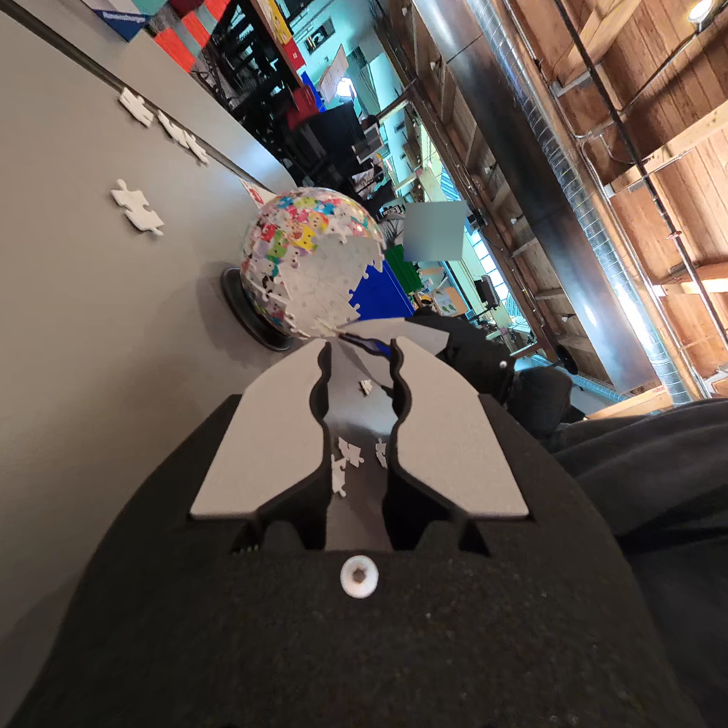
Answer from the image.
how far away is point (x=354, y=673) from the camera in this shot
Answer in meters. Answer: 0.040 m.
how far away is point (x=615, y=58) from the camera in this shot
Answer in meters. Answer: 2.856 m.
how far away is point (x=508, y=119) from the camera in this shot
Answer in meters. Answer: 3.553 m.
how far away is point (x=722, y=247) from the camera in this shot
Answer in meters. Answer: 2.871 m.
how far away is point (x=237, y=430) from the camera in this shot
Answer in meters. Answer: 0.081 m.
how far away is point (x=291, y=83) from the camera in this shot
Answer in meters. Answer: 2.624 m.
